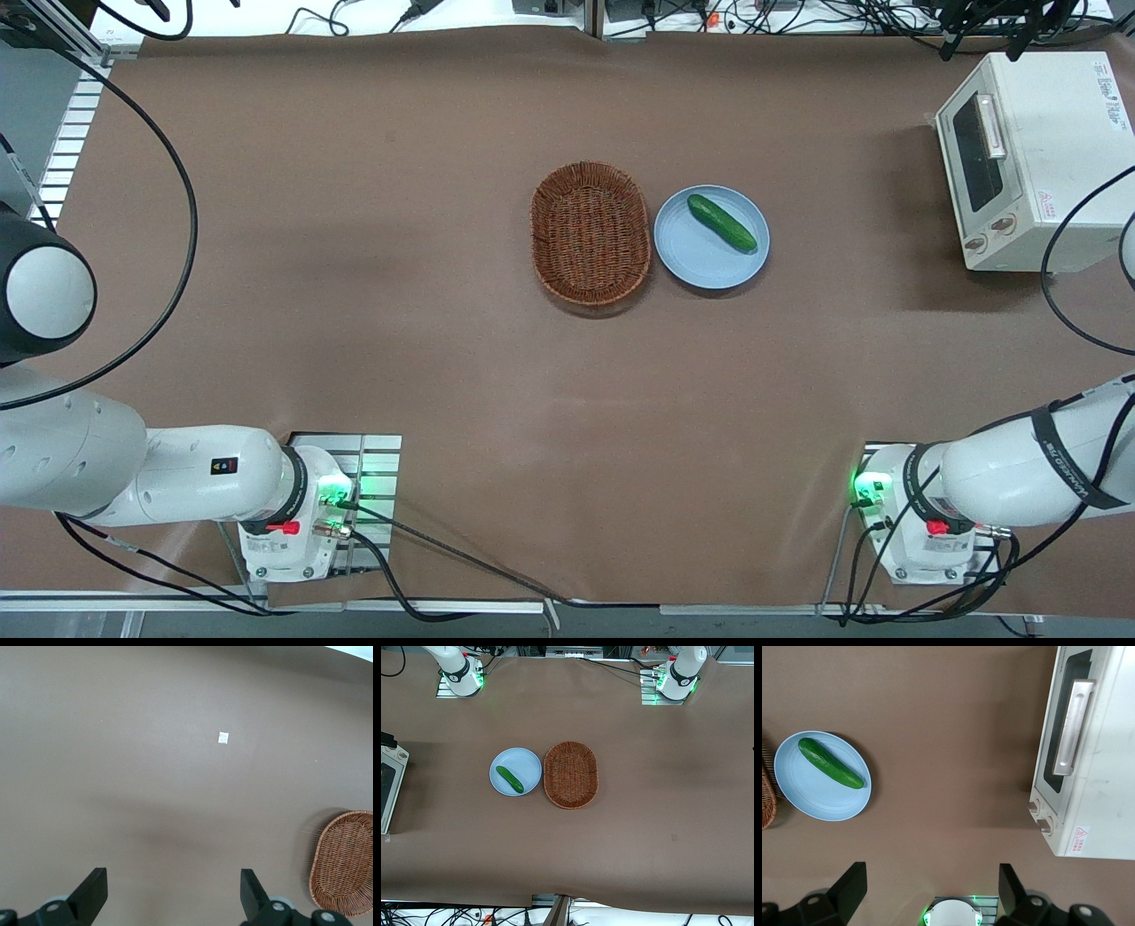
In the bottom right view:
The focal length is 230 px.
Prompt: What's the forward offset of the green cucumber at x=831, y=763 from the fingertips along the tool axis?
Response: Something like 0.349 metres.

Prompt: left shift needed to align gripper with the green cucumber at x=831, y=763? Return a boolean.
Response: true

